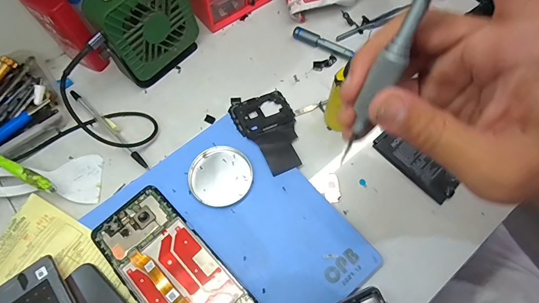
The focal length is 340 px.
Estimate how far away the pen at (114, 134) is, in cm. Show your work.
Edge pixels: (72, 90), (149, 168)
Physical size across the view ≈ 12.2 cm
Apparent size = √((149 − 72)² + (168 − 90)²) = 110 px
Depth = focal length × physical size ÷ apparent size = 340 × 12.2 ÷ 110 = 37.7 cm
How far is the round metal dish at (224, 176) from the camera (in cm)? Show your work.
Edge pixels: (187, 176), (253, 176)
Physical size across the view ≈ 6.8 cm
Apparent size = 253 − 187 = 66 px
Depth = focal length × physical size ÷ apparent size = 340 × 6.8 ÷ 66 = 35.0 cm
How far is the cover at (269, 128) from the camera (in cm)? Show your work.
Edge pixels: (236, 97), (279, 174)
Physical size across the view ≈ 9.8 cm
Apparent size = √((279 − 236)² + (174 − 97)²) = 88 px
Depth = focal length × physical size ÷ apparent size = 340 × 9.8 ÷ 88 = 37.9 cm
